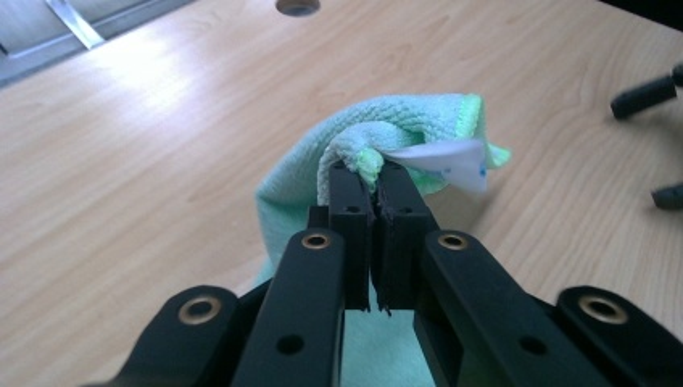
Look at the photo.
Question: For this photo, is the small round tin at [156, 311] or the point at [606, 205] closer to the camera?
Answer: The camera can't see the small round tin from here.

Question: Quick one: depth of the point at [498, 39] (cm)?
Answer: about 35.7 centimetres

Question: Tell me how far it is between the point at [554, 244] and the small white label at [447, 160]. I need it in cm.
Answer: about 16.8 centimetres

